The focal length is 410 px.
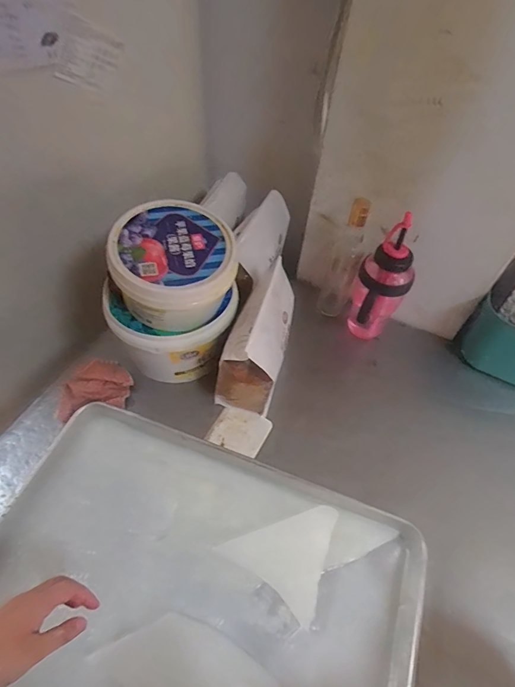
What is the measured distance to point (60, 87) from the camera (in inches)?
25.90

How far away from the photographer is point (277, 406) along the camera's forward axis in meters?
0.76

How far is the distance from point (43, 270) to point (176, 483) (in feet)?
2.13

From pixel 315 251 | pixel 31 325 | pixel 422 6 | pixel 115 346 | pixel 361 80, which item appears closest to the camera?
pixel 422 6

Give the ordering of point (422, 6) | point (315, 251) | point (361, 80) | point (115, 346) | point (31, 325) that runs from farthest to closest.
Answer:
point (31, 325) > point (315, 251) > point (115, 346) > point (361, 80) > point (422, 6)

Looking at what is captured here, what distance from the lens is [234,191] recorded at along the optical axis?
840 mm

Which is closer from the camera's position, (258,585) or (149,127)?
(258,585)

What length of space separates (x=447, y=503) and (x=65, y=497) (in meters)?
0.61

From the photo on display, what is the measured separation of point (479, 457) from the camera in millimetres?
723

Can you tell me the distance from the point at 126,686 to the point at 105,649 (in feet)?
0.16

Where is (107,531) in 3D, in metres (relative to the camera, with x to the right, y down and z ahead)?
(-0.225, 0.280, 0.605)

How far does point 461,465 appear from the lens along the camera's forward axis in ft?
2.35

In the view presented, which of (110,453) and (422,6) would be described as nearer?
(422,6)

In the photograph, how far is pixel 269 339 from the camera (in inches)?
25.20

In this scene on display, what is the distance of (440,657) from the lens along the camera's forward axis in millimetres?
538

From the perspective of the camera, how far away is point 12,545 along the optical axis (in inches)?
22.61

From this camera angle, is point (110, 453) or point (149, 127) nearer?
point (110, 453)

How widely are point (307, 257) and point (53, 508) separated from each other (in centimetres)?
68.0

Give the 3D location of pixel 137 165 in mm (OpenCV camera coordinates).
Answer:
(-269, -399, 906)

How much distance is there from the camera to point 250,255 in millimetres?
768

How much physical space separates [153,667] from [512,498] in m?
0.59

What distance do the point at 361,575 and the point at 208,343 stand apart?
427mm

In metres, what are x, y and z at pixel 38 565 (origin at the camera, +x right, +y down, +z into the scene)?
(-0.306, 0.310, 0.568)
